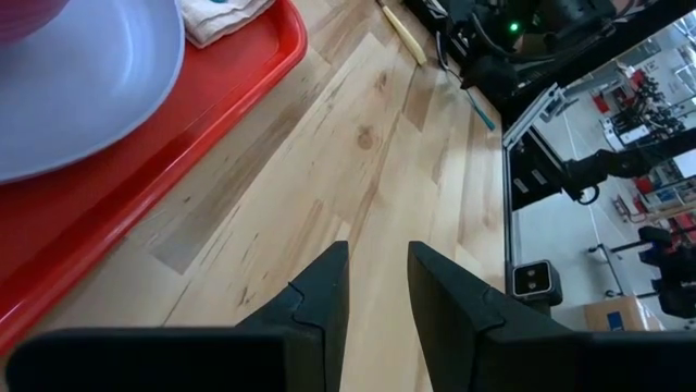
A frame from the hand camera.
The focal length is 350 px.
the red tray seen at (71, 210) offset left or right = 15.1 centimeters to the left
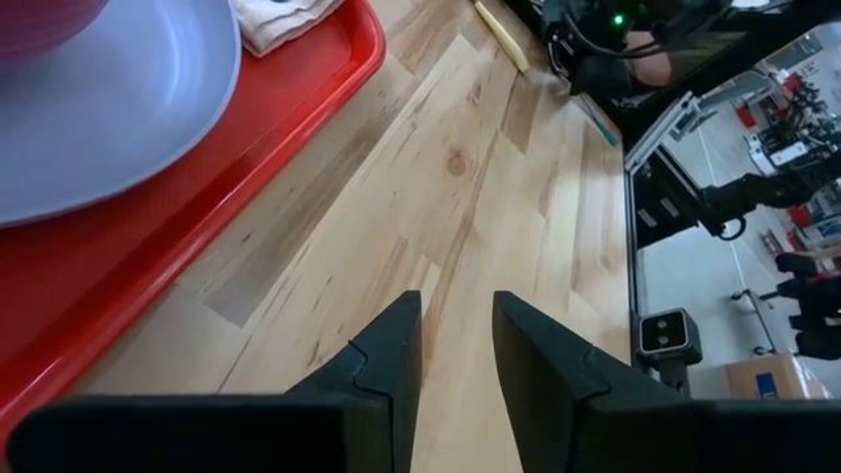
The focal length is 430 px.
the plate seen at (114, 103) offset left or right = 15.8 centimeters to the left
